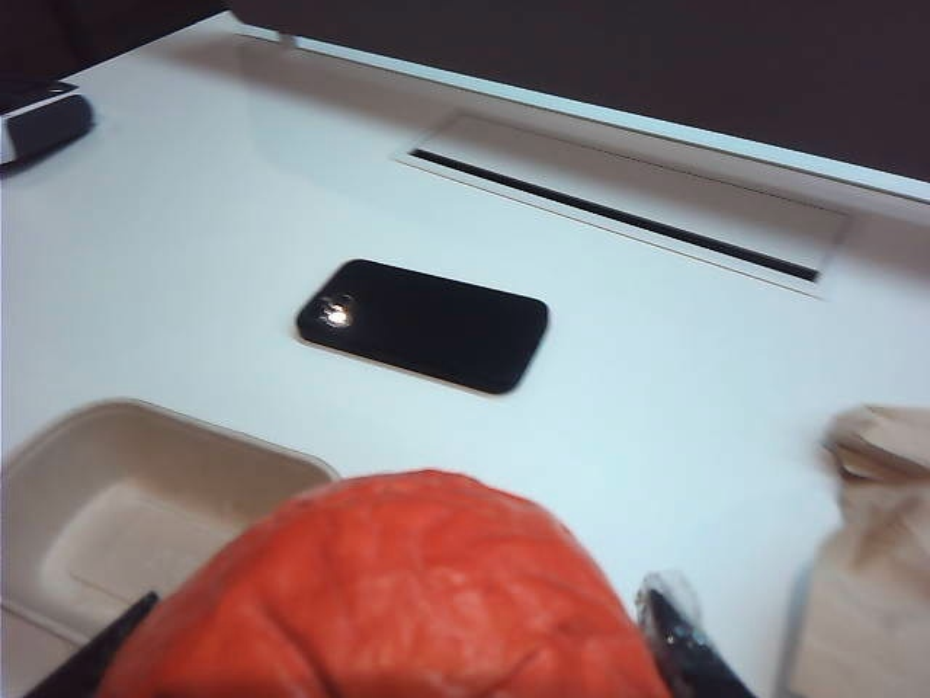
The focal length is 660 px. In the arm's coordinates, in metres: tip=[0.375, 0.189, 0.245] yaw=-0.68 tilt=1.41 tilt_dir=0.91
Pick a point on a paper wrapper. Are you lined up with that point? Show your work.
Paper wrapper: pixel (863, 646)
Going straight down, the gripper lands at: (411, 604)
Offset right in the image ≈ 0.145 m
Offset up in the image ≈ 0.071 m (measured parallel to the ground, though from here the point appears below the landing spot)
Image right, in the arm's axes = (cos(yaw), sin(yaw)) = (cos(-0.68), sin(-0.68)) = (0.778, -0.629)
Image up, in the arm's axes = (-sin(yaw), cos(yaw)) = (0.629, 0.778)
Move = offset right * image right + offset up * image up = 0.145 * (0.778, -0.629) + 0.071 * (0.629, 0.778) = (0.157, -0.036) m
New position = tip + move = (0.375, 0.189) + (0.157, -0.036) = (0.532, 0.153) m
Length of the move = sqrt(0.157^2 + (-0.036)^2) = 0.161 m
Lined up (within 0.02 m)? 0.161 >= 0.02, so no
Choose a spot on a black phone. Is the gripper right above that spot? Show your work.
Black phone: pixel (470, 335)
Going straight down, the gripper lands at: (411, 604)
Offset right in the image ≈ -0.013 m (measured parallel to the ground, though from here the point appears right of the landing spot)
Offset up in the image ≈ 0.282 m
Image right, in the arm's axes = (cos(yaw), sin(yaw)) = (cos(-0.68), sin(-0.68)) = (0.778, -0.629)
Image up, in the arm's axes = (-sin(yaw), cos(yaw)) = (0.629, 0.778)
Move = offset right * image right + offset up * image up = -0.013 * (0.778, -0.629) + 0.282 * (0.629, 0.778) = (0.167, 0.228) m
New position = tip + move = (0.375, 0.189) + (0.167, 0.228) = (0.542, 0.417) m
Length of the move = sqrt(0.167^2 + 0.228^2) = 0.283 m
Lined up (within 0.02 m)? 0.283 >= 0.02, so no
